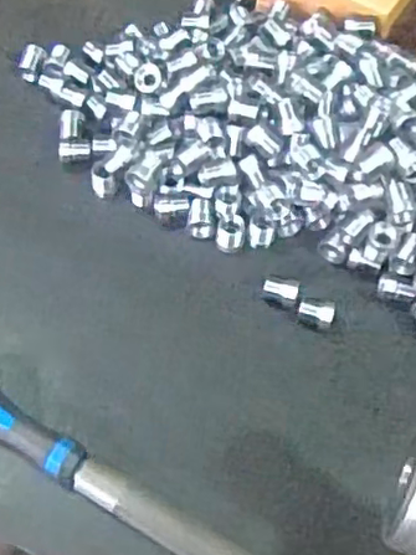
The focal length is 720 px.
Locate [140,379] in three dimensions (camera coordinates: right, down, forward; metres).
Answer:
(-0.044, 0.066, 0.469)

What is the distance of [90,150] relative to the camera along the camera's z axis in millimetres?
539

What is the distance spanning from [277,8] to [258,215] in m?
0.199

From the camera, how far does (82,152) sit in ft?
1.760

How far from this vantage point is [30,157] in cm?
55.0

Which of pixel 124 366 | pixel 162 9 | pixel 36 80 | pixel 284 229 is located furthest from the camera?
pixel 162 9

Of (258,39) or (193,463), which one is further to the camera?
(258,39)

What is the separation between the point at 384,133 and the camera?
1.628ft

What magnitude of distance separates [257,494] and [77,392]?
128 millimetres

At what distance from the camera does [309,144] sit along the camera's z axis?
505mm

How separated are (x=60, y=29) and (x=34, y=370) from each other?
31.5cm

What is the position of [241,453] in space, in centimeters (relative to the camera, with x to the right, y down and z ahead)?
(2.1, 10.9, 44.9)

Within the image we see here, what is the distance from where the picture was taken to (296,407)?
1.523 ft

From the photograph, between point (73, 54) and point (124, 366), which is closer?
point (124, 366)

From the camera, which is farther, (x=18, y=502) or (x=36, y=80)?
(x=36, y=80)

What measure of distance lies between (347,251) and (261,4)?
0.254 metres

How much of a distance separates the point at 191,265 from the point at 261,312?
0.061m

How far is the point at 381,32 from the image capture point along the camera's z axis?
58.1 cm

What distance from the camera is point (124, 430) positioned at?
1.476 ft

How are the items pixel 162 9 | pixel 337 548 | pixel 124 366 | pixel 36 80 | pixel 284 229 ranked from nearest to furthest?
pixel 337 548 → pixel 124 366 → pixel 284 229 → pixel 36 80 → pixel 162 9

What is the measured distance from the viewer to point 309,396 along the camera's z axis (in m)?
0.467

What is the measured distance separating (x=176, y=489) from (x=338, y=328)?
0.150 m

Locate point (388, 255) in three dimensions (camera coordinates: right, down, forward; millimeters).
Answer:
(121, -15, 490)
